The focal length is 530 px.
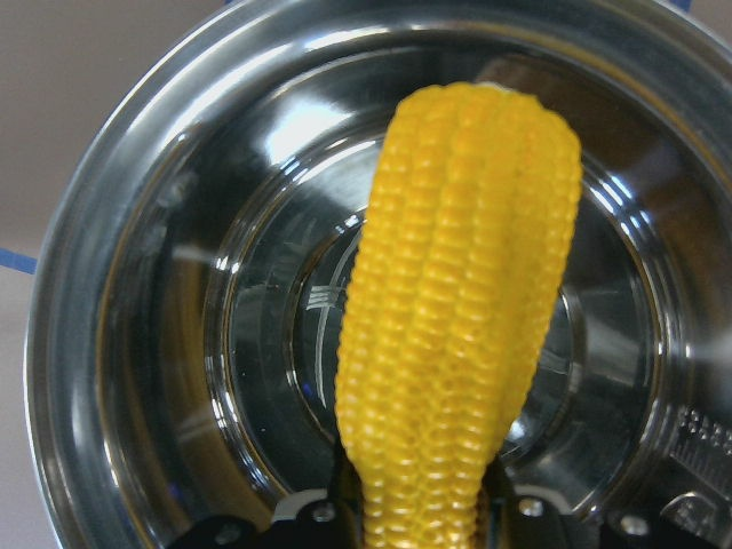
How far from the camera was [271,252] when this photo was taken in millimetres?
237

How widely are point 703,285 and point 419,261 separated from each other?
112 millimetres

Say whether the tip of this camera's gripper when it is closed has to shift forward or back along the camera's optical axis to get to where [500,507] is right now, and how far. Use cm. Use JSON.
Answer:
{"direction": "back", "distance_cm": 4.3}

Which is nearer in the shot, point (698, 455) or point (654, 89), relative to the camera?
point (654, 89)

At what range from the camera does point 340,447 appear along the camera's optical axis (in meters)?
0.151

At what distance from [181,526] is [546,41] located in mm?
201

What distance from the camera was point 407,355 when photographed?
0.122m

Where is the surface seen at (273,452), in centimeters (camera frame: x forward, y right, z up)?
(23.2, -4.3, -7.8)

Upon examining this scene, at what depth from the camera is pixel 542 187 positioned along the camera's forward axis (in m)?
0.123

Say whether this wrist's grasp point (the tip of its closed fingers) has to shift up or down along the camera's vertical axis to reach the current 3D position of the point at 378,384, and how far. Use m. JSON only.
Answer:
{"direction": "up", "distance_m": 0.032}

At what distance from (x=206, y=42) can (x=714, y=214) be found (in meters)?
0.165

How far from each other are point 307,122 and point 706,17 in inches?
7.99

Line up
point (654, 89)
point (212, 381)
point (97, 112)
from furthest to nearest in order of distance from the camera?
1. point (97, 112)
2. point (212, 381)
3. point (654, 89)

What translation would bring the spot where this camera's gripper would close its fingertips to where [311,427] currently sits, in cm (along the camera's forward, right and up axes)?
(8.2, -3.9, -1.2)

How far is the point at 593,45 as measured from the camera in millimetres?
151

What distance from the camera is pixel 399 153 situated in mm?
129

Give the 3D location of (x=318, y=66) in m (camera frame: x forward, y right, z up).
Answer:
(0.178, -0.018, 0.070)

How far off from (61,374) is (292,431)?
10.0cm

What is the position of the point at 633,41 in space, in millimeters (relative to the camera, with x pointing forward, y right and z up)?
(145, 72, 64)

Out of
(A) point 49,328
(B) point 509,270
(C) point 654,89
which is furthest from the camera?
(A) point 49,328

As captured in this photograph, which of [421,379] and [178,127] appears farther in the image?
[178,127]

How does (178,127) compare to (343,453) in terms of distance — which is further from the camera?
(178,127)

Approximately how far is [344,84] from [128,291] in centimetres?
10.7

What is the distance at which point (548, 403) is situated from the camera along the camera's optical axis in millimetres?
230

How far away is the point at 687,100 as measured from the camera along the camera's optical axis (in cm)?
14.6

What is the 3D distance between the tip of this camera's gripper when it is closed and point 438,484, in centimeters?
3.7

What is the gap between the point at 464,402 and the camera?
123 millimetres
